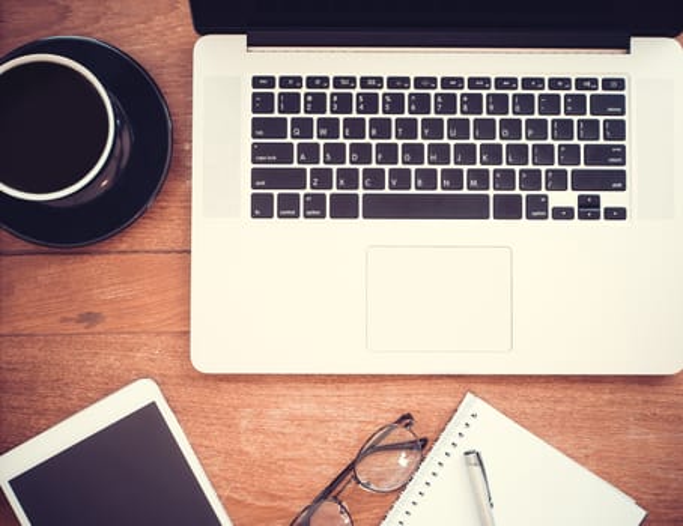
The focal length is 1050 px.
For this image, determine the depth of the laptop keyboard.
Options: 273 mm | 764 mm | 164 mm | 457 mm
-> 764 mm
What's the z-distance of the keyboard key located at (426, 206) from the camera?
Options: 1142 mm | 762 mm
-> 762 mm
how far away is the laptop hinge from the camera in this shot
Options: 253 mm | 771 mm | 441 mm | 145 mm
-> 771 mm
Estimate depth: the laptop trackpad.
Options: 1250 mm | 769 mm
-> 769 mm
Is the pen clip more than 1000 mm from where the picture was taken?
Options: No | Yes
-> No
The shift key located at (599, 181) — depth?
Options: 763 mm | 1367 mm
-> 763 mm
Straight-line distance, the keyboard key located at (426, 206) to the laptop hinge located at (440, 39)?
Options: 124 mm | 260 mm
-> 124 mm
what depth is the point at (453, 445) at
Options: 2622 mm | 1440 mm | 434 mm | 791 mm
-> 791 mm
